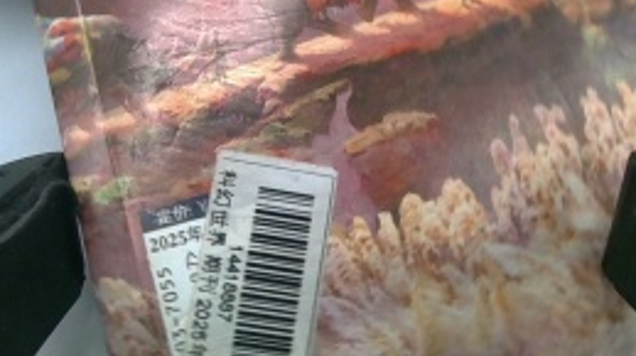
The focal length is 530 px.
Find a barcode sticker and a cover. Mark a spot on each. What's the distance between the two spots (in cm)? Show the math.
Barcode sticker: at (256, 281), depth ≈ 8.2 cm
Cover: at (445, 38), depth ≈ 9.3 cm
Gap in the image plane ≈ 5.1 cm
Depth gap = 9.3 − 8.2 = 1.1 cm
Total distance = √(gap in the image plane² + depth gap²) = √(5.1² + 1.1²) = 5.2 cm
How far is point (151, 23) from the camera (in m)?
0.084
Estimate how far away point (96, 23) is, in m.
0.083
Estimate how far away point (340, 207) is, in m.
0.085
